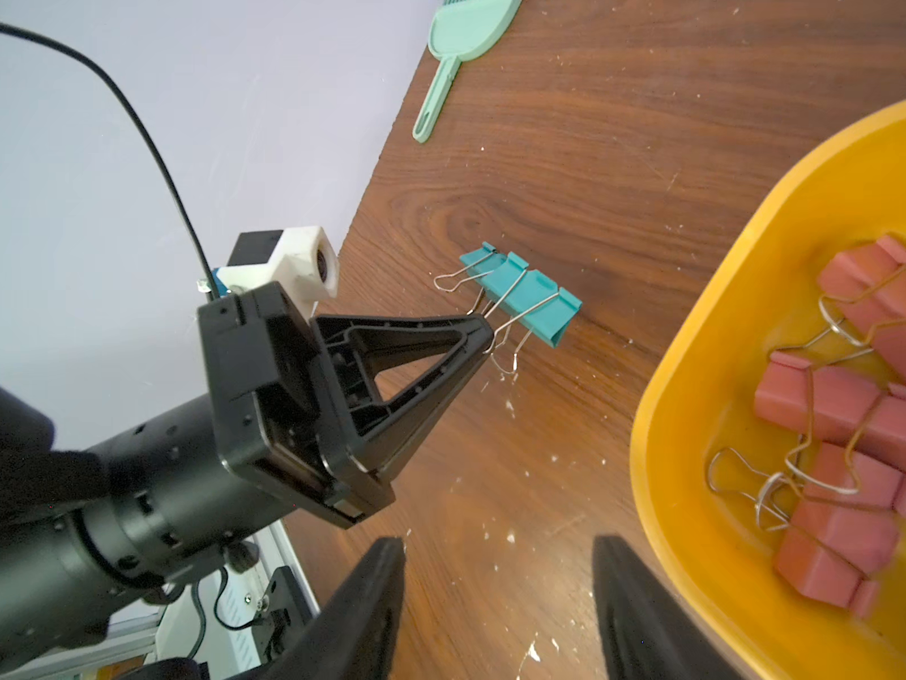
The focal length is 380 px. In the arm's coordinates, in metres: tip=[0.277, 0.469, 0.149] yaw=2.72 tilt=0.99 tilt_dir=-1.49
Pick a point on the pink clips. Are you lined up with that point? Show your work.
Pink clips: pixel (862, 411)
Where the gripper would land if lowered vertically: (632, 531)
Gap right in the image: about 0.094 m
Gap up in the image: about 0.043 m
Image right, in the arm's axes = (cos(yaw), sin(yaw)) = (cos(2.72), sin(2.72)) = (-0.912, 0.409)
Image up, in the arm's axes = (-sin(yaw), cos(yaw)) = (-0.409, -0.912)
Move = gap right * image right + gap up * image up = 0.094 * (-0.912, 0.409) + 0.043 * (-0.409, -0.912) = (-0.103, -0.001) m
New position = tip + move = (0.277, 0.469) + (-0.103, -0.001) = (0.174, 0.468) m
Distance to move = sqrt((-0.103)^2 + (-0.001)^2) = 0.103 m
Lined up (within 0.02 m)? 0.103 >= 0.02, so no
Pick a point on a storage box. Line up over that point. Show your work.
Storage box: pixel (685, 383)
Where the gripper would land if lowered vertically: (632, 531)
Gap right in the image: about 0.042 m
Gap up in the image: about 0.054 m
Image right, in the arm's axes = (cos(yaw), sin(yaw)) = (cos(2.72), sin(2.72)) = (-0.912, 0.409)
Image up, in the arm's axes = (-sin(yaw), cos(yaw)) = (-0.409, -0.912)
Move = gap right * image right + gap up * image up = 0.042 * (-0.912, 0.409) + 0.054 * (-0.409, -0.912) = (-0.060, -0.032) m
New position = tip + move = (0.277, 0.469) + (-0.060, -0.032) = (0.217, 0.437) m
Distance to move = sqrt((-0.060)^2 + (-0.032)^2) = 0.068 m
Already lined up (within 0.02 m)? 0.068 >= 0.02, so no
